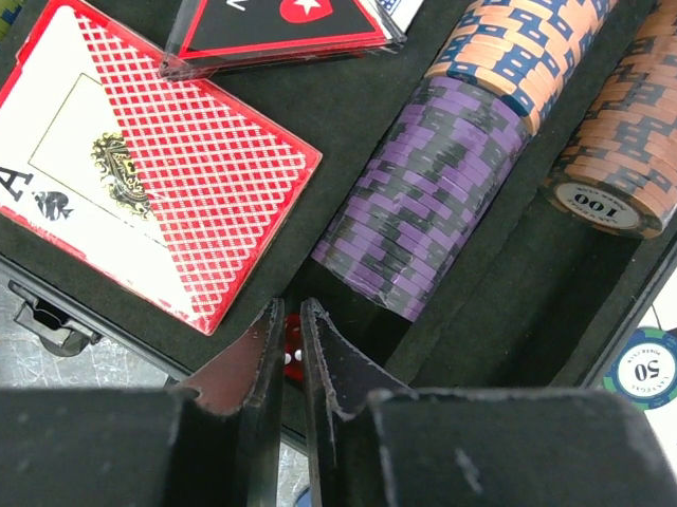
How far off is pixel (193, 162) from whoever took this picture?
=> Its depth is about 5.1 inches.
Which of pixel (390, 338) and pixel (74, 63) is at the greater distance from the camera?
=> It's pixel (390, 338).
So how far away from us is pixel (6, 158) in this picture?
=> I'd estimate 4.9 inches.
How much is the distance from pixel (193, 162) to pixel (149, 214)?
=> Somewhere around 0.8 inches.
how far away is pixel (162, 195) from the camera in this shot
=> Pixel (162, 195) sits about 5.1 inches away.
